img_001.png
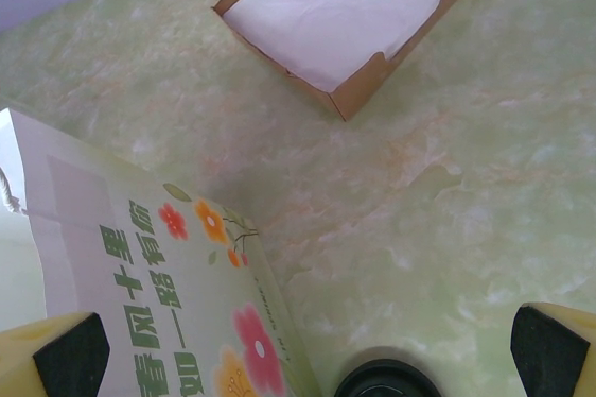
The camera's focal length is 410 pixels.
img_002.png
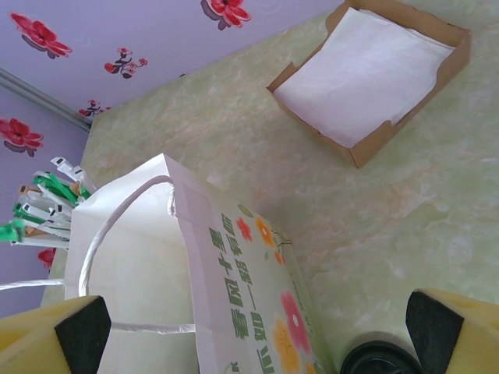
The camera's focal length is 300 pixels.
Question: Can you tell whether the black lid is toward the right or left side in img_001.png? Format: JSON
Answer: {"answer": "right"}

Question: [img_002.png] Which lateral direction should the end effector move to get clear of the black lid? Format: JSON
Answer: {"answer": "left"}

